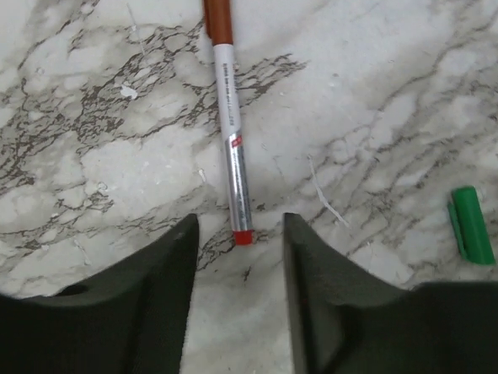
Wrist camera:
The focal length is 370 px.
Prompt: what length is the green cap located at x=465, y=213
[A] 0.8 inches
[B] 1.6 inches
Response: [B] 1.6 inches

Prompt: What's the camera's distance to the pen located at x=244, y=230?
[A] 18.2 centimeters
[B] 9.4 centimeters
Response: [A] 18.2 centimeters

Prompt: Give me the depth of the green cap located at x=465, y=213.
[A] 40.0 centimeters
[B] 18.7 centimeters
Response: [B] 18.7 centimeters

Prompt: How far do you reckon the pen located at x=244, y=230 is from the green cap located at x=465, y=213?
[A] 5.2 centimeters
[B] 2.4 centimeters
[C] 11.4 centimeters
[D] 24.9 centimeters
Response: [C] 11.4 centimeters

